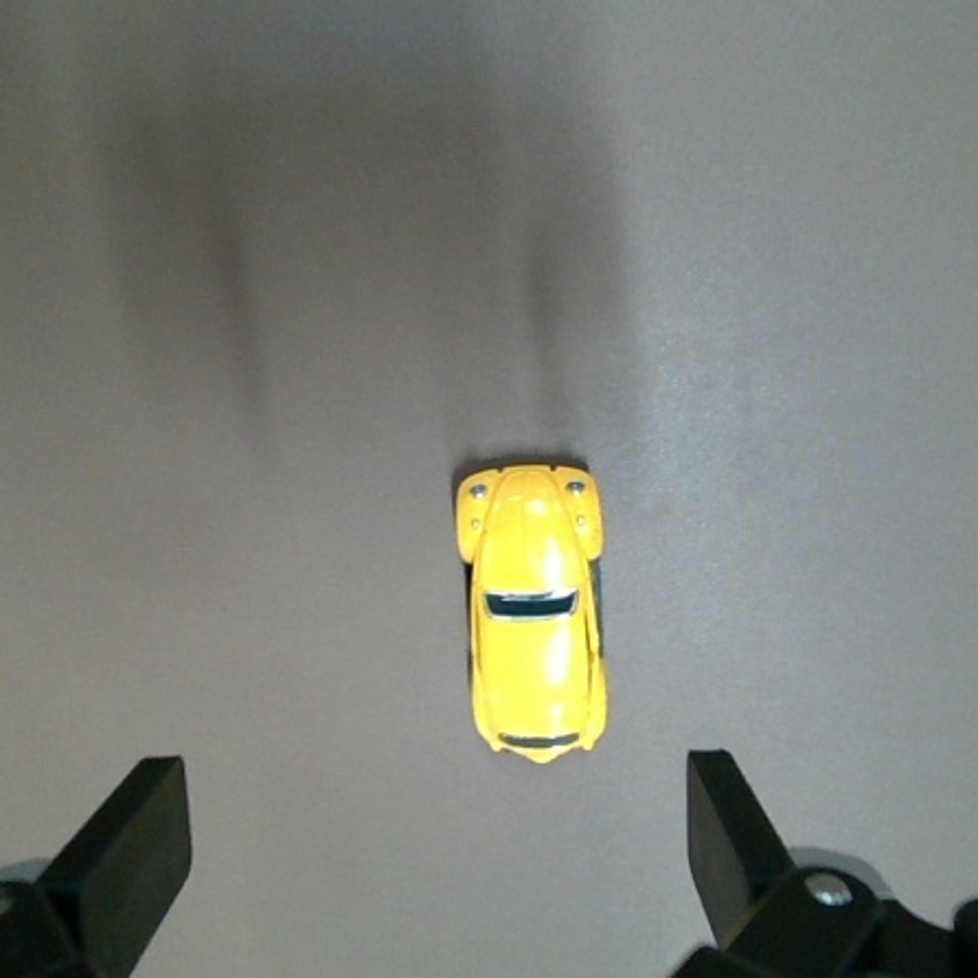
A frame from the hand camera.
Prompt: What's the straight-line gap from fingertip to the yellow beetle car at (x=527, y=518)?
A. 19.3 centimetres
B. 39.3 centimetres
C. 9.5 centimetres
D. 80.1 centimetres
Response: C

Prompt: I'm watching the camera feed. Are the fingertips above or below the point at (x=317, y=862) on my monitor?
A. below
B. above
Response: B

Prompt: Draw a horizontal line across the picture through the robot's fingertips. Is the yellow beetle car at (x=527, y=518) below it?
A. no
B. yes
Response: A

